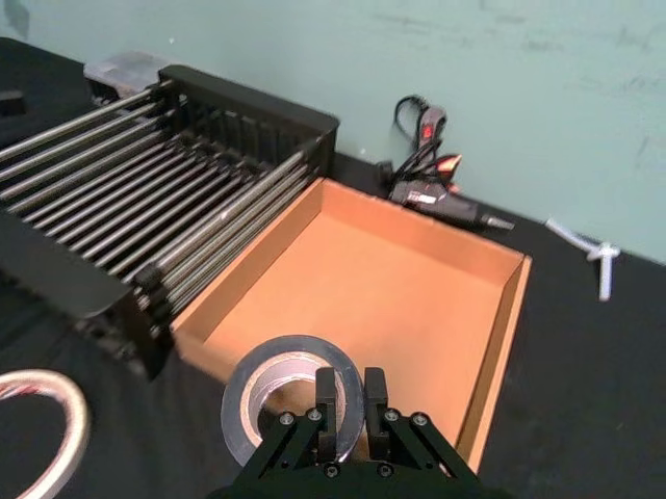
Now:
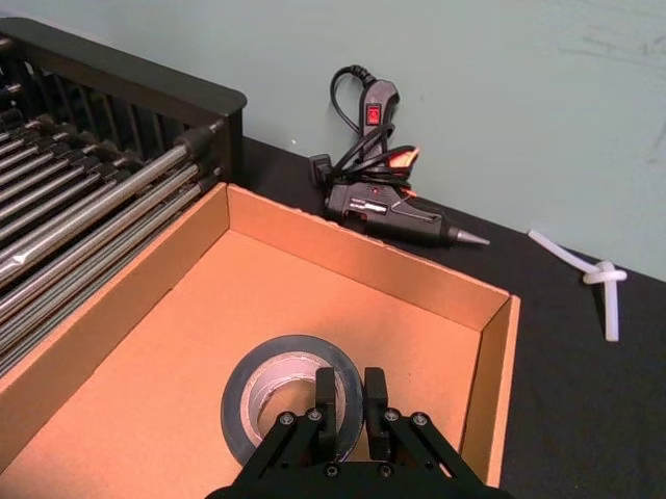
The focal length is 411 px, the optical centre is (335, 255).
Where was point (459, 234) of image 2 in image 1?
[490, 219]
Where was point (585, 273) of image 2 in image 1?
[588, 253]
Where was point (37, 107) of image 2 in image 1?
[182, 125]
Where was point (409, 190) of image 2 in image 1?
[453, 186]
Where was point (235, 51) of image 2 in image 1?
[323, 83]
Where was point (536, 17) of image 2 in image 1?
[546, 64]
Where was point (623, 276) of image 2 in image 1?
[616, 252]
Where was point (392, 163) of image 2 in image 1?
[440, 166]
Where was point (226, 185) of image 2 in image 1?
[323, 179]
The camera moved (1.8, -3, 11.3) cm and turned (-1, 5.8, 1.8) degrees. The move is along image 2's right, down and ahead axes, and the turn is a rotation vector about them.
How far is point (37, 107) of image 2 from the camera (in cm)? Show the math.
Match in image 1: (182, 125)
Lens distortion: small
Corrected for the turn = (182, 125) rotated by (1, -5.8, -1.8) degrees = (127, 117)
Shift in x = 127 - 37 = 90 px
Pixels from centre = 127 - 335 = -208 px
Depth = (focal length * move right - pixels from centre * move ahead) / shift = (411 * 1.8 - (-208) * 11.3) / 90 = (739.8 - (-2350.4)) / 90 = 3090.2 / 90 = 34.3 cm
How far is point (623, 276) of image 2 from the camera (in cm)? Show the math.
Match in image 1: (616, 252)
Lens distortion: small
Corrected for the turn = (616, 252) rotated by (1, -5.8, -1.8) degrees = (559, 238)
Shift in x = 559 - 623 = -64 px
Pixels from centre = 559 - 335 = 224 px
Depth = (focal length * move right - pixels from centre * move ahead) / shift = (411 * 1.8 - 224 * 11.3) / (-64) = (739.8 - 2531.2) / (-64) = -1791.4 / (-64) = 28.0 cm
